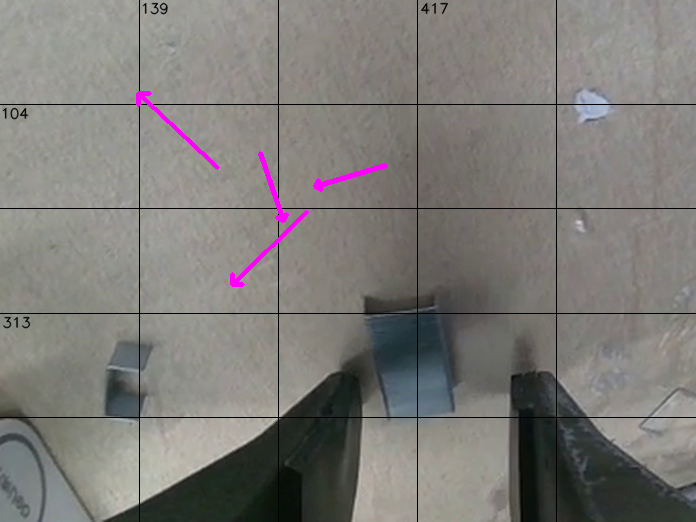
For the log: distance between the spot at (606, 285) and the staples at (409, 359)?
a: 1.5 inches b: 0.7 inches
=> a
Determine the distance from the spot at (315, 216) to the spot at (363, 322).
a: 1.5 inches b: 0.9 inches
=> b
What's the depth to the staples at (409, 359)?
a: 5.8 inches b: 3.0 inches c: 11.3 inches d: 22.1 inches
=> a
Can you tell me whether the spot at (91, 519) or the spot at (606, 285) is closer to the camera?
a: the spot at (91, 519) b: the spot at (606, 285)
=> b
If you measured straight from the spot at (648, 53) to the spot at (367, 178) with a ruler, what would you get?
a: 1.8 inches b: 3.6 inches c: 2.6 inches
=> a
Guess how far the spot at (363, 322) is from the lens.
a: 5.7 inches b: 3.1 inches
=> a
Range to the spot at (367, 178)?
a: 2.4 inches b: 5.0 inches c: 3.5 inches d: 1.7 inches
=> b
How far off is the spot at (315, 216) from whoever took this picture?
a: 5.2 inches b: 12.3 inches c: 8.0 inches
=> a
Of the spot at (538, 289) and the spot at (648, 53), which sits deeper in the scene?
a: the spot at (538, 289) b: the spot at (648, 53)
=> a
